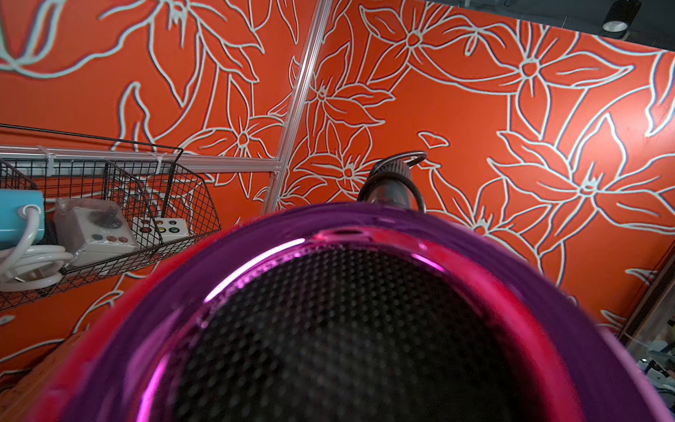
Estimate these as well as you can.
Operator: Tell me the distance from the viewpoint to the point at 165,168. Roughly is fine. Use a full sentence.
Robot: From the lens, the point at 165,168 is about 56 centimeters away.
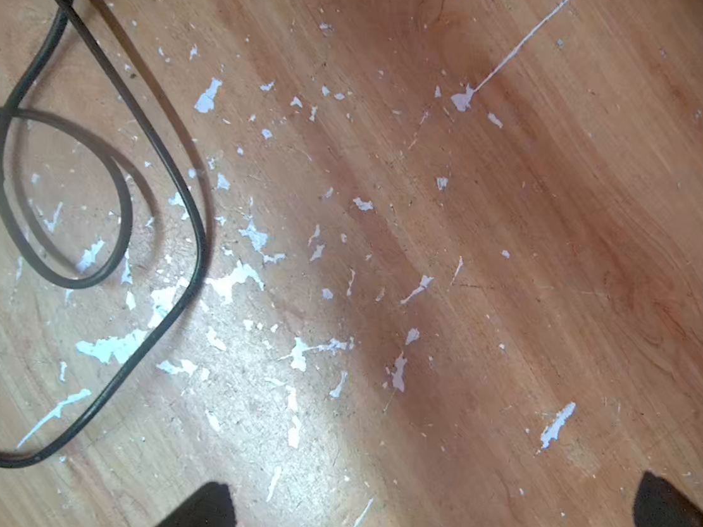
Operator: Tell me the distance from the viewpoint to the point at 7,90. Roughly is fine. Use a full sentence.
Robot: From the lens, the point at 7,90 is about 28 centimeters away.
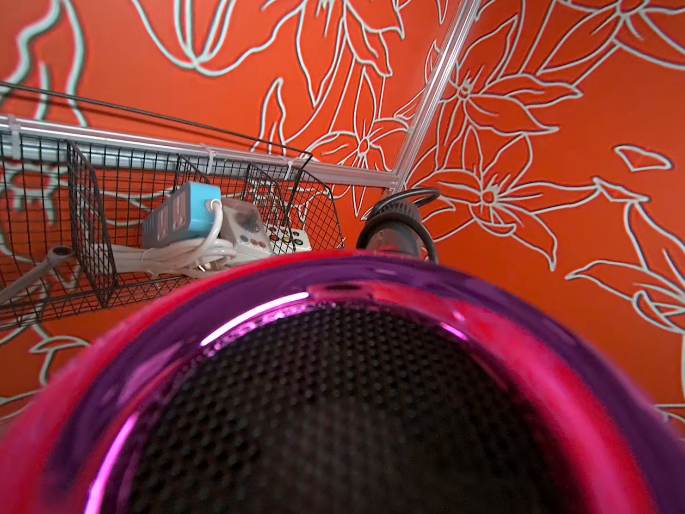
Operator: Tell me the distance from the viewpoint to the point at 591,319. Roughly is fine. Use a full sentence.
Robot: From the lens, the point at 591,319 is about 62 centimeters away.
